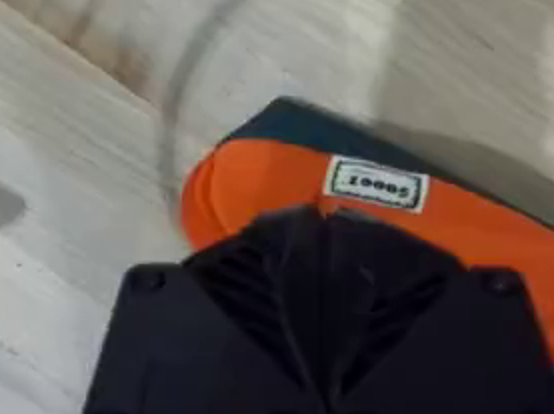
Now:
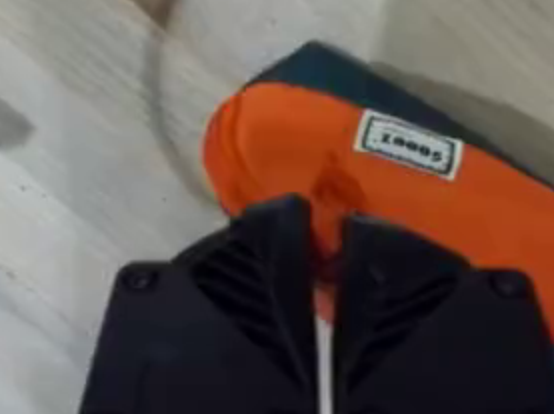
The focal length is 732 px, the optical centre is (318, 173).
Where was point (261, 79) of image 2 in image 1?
[232, 136]
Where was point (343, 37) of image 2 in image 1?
[310, 91]
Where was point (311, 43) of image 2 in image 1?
[279, 99]
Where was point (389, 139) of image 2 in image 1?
[356, 180]
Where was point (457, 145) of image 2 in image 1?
[422, 179]
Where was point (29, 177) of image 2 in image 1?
[24, 253]
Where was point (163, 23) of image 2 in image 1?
[142, 94]
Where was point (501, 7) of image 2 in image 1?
[453, 47]
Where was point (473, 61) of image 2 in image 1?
[434, 100]
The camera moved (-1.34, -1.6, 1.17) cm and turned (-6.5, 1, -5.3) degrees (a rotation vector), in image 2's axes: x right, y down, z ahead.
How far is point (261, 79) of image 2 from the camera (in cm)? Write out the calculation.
Match in image 1: (232, 136)
Lens distortion: small
With the camera's turn undone = (232, 136) rotated by (6.5, -1, 5.3) degrees = (226, 43)
Disparity in y = 43 - 79 = -36 px
Pixels from centre = 43 - 173 = -130 px
Depth = (focal length × move down - pixels from centre × move ahead) / disparity = (732 × (-1.6) - (-130) × 1.17) / (-36) = (-1171.2 - (-152.1)) / (-36) = -1019.1 / (-36) = 28.3 cm
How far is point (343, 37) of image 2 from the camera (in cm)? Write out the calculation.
Match in image 1: (310, 91)
Lens distortion: small
With the camera's turn undone = (310, 91) rotated by (6.5, -1, 5.3) degrees = (309, 5)
Disparity in x = 309 - 343 = -34 px
Pixels from centre = 309 - 318 = -9 px
Depth = (focal length × move right - pixels from centre × move ahead) / disparity = (732 × (-1.34) - (-9) × 1.17) / (-34) = (-980.88 - (-10.53)) / (-34) = -970.35 / (-34) = 28.5 cm
